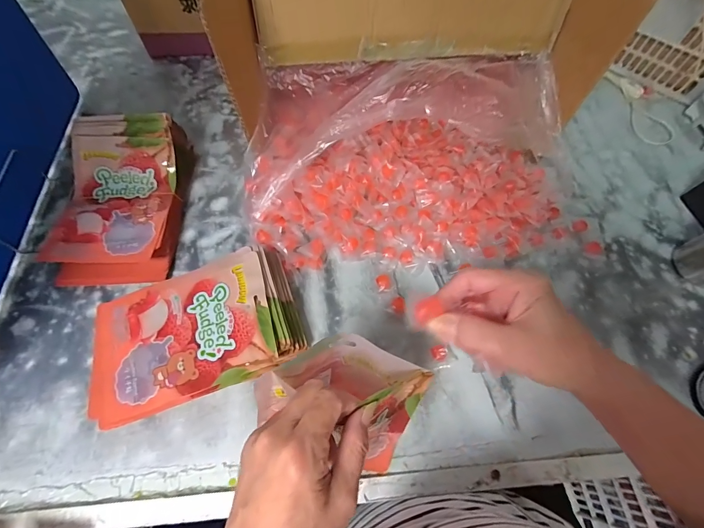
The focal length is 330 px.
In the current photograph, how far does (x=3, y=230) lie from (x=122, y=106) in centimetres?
32.8

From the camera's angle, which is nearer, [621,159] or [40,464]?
[40,464]

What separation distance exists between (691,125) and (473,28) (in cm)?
48.6

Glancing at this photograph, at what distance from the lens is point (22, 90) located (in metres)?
0.567

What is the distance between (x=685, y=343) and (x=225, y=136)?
32.16 inches

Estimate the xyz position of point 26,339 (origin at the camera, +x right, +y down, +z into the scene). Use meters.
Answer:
(-0.449, 0.104, 0.455)

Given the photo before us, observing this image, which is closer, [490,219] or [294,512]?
[294,512]

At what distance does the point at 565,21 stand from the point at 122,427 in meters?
0.804

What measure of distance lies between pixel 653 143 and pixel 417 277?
1.844 feet

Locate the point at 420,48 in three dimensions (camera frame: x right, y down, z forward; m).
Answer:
(0.104, -0.325, 0.496)

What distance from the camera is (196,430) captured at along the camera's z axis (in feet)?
1.338

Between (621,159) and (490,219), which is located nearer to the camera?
(490,219)

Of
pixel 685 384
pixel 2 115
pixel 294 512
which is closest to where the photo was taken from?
pixel 294 512

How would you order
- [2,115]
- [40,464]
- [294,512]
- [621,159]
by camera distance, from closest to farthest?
[294,512], [40,464], [2,115], [621,159]

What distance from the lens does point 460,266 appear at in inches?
20.23

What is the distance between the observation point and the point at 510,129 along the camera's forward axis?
19.99 inches

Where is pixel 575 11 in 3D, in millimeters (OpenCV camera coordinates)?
(306, -346, 451)

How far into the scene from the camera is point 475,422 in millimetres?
422

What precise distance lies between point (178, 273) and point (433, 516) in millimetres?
460

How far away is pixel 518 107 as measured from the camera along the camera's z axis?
0.505 meters

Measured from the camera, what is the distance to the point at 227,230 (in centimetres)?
53.9

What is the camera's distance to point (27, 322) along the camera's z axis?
1.523 ft

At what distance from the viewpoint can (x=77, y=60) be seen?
72.5cm
